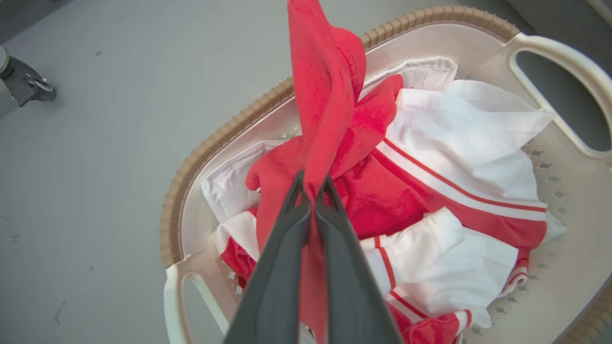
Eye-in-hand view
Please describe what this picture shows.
A dark two-fingered gripper holds a piece of red fabric above a pale laundry basket containing red and white garments on a grey floor.
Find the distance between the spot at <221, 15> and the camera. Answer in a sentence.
From the look of it, the spot at <221, 15> is 34.0 centimeters from the camera.
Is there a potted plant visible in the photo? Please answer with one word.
No
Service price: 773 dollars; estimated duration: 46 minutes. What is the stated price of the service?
773 dollars
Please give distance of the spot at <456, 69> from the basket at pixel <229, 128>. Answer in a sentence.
In the real scene, the spot at <456, 69> and the basket at pixel <229, 128> are separated by 20.7 centimeters, point to point.
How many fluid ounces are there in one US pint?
There are 16 US fluid ounces in one US pint.
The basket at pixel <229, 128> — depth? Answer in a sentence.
The camera sees the basket at pixel <229, 128> at a depth of 17.0 centimeters.
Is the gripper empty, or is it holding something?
Holding something
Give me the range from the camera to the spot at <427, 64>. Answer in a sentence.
From the lens, the spot at <427, 64> is about 21.2 centimeters away.
